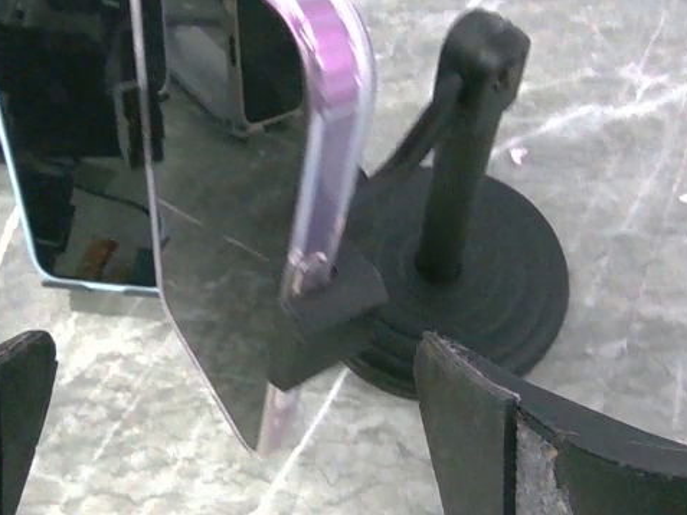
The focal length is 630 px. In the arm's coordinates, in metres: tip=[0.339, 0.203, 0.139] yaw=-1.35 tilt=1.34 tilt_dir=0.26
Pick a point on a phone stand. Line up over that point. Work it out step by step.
Phone stand: pixel (451, 232)
Spot straight below the gripper: (294, 452)
Offset right in the image ≈ 0.067 m
Offset up in the image ≈ 0.072 m
Image right, in the arm's axes = (cos(yaw), sin(yaw)) = (cos(-1.35), sin(-1.35)) = (0.219, -0.976)
Image up, in the arm's axes = (-sin(yaw), cos(yaw)) = (0.976, 0.219)
Move = offset right * image right + offset up * image up = 0.067 * (0.219, -0.976) + 0.072 * (0.976, 0.219) = (0.085, -0.050) m
New position = tip + move = (0.339, 0.203) + (0.085, -0.050) = (0.424, 0.153) m
Distance to move = sqrt(0.085^2 + (-0.050)^2) = 0.099 m
Lined up already (within 0.02 m)? 0.099 >= 0.02, so no
